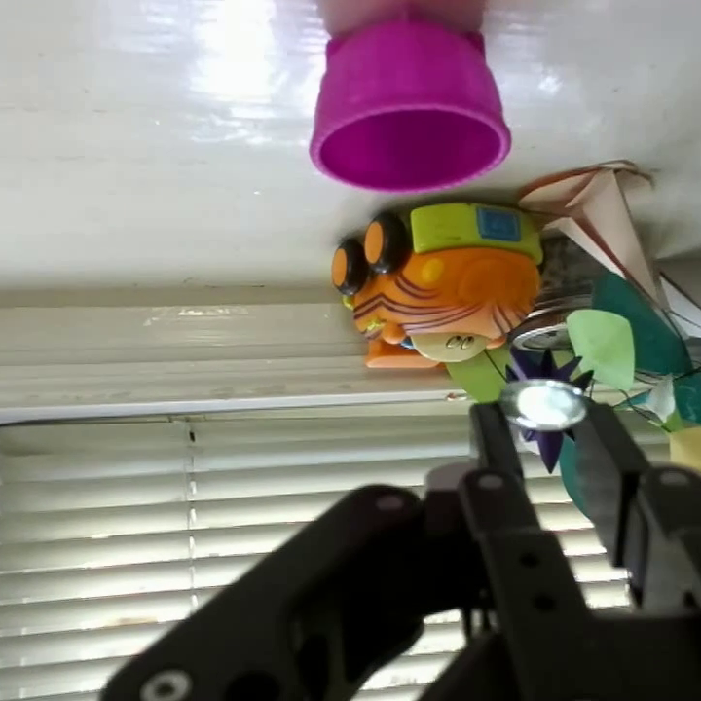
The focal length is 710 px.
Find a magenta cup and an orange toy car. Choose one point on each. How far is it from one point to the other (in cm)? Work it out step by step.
Magenta cup: pixel (409, 134), depth ≈ 23.1 cm
Orange toy car: pixel (435, 280), depth ≈ 33.2 cm
Offset across the image ≈ 3.9 cm
Depth offset = 33.2 - 23.1 = 10.1 cm
Straight-line distance = √(offset across the image² + depth offset²) = √(3.9² + 10.1²) = 10.8 cm
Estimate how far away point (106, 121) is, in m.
0.248
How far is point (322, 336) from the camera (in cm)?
49.1
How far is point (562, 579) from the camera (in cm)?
9.4
